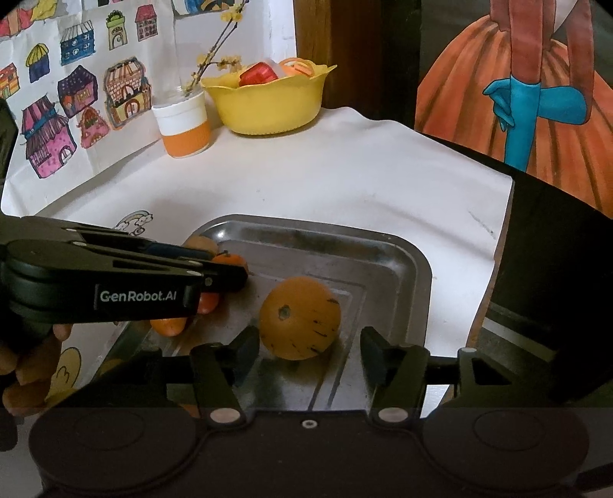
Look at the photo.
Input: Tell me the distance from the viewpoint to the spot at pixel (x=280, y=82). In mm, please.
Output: about 317 millimeters
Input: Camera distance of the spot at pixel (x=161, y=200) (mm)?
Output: about 311 millimeters
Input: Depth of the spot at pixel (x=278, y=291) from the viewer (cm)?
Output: about 13.8 centimeters
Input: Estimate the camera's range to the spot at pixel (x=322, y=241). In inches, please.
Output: about 8.8 inches
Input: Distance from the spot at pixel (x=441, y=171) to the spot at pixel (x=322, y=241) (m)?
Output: about 0.213 meters
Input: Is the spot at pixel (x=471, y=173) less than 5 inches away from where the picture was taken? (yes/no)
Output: no
